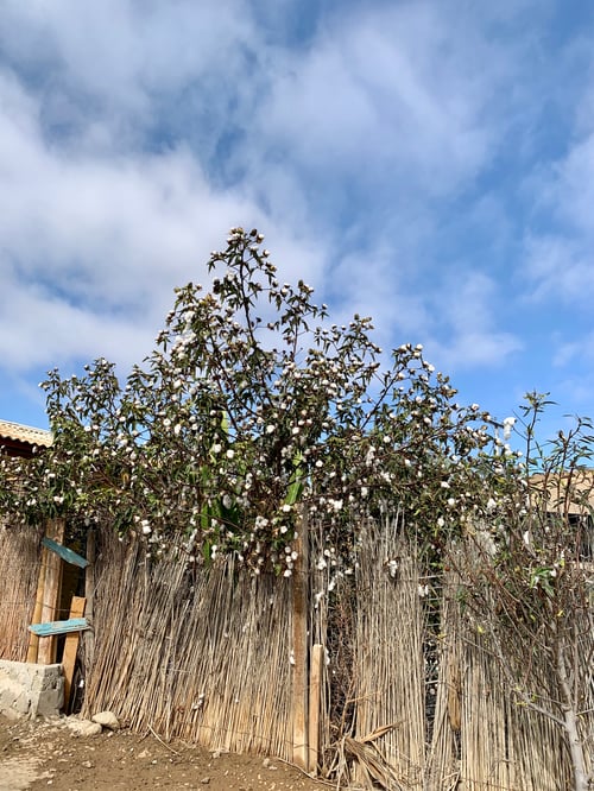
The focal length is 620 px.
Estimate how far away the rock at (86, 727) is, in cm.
432.0
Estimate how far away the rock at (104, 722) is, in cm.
433.6
